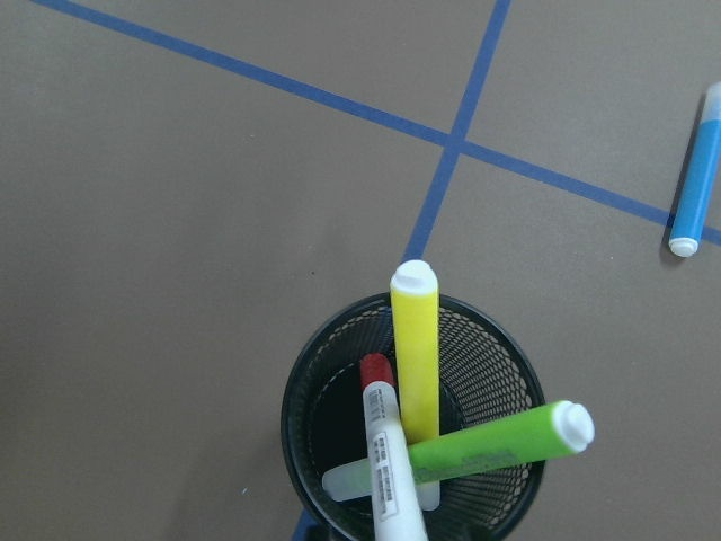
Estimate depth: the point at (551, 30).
363 mm
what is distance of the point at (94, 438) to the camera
255 mm
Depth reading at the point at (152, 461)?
254 mm
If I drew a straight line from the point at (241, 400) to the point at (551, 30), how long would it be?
318 mm
